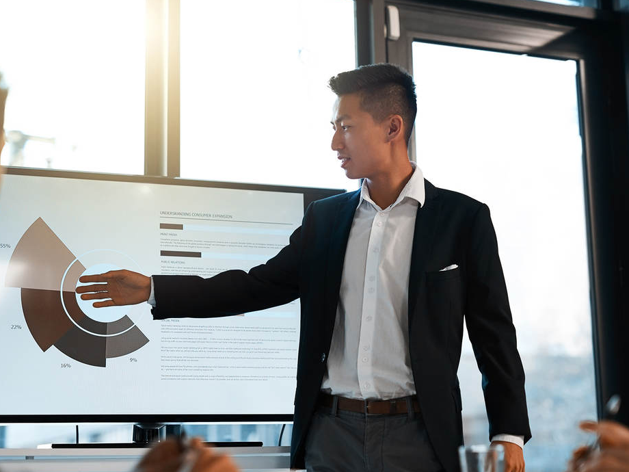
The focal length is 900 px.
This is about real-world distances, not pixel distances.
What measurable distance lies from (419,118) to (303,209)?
0.85m

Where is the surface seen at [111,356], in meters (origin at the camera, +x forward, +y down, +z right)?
(2.70, 0.36, -0.60)

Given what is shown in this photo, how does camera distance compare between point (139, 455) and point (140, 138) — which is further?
point (140, 138)

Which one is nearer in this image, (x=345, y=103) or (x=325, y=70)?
(x=345, y=103)

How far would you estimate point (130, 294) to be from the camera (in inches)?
97.3

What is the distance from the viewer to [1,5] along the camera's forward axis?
3.18m

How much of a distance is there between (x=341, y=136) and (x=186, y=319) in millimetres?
744

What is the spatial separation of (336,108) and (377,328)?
2.36ft

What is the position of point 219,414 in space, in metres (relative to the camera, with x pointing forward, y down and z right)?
(2.76, 0.54, -0.29)

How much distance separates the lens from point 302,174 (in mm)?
3427

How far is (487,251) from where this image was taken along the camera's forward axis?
242 cm

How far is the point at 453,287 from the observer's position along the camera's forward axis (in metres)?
2.39

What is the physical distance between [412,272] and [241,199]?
78cm

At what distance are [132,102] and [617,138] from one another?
2082 millimetres

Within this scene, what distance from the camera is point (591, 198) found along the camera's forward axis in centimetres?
384

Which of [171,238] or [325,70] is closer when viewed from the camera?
[171,238]

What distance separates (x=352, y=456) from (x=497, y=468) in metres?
1.01

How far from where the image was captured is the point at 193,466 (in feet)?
3.54

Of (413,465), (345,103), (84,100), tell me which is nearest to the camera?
(413,465)

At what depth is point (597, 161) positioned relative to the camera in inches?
153

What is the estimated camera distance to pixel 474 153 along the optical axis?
3705mm

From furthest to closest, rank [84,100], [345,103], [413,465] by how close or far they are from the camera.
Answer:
[84,100] > [345,103] > [413,465]

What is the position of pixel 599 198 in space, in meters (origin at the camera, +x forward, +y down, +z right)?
(3.87, -0.16, 1.24)
